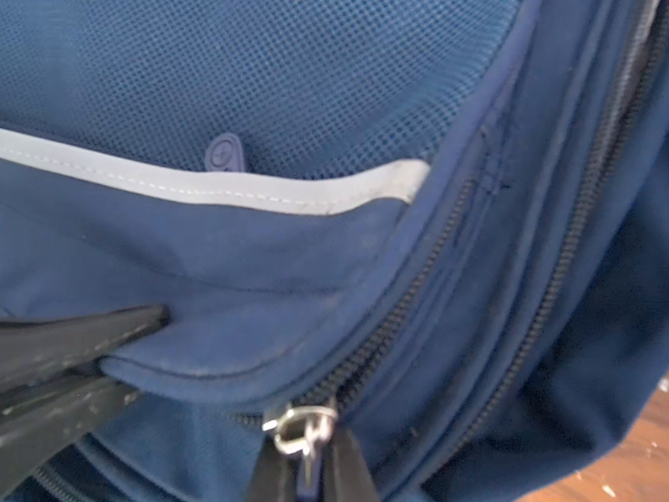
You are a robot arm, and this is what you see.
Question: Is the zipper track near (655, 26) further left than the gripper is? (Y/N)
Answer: N.

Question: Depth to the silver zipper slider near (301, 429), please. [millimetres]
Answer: 93 mm.

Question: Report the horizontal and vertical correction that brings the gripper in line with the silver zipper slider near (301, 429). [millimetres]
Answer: Right 4 mm, then up 6 mm.

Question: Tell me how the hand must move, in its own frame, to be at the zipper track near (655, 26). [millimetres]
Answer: Right 100 mm, then up 75 mm, then forward 62 mm.

